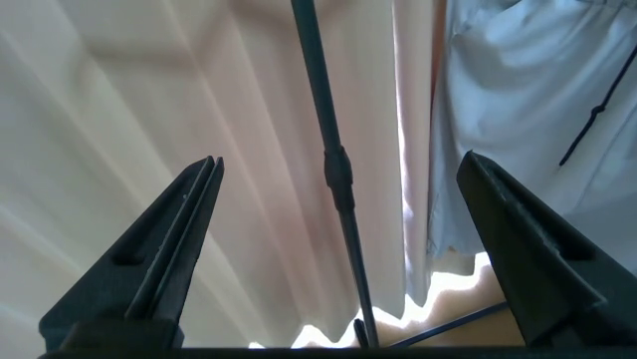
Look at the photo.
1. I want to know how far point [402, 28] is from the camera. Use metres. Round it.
Depth: 0.41 m.
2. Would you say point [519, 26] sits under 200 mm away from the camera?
No
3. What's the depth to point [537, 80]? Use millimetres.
Point [537, 80] sits about 408 mm away.
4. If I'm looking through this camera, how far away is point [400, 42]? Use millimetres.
About 424 mm.
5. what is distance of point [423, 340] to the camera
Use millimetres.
Looks like 990 mm.
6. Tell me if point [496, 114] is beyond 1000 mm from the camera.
No
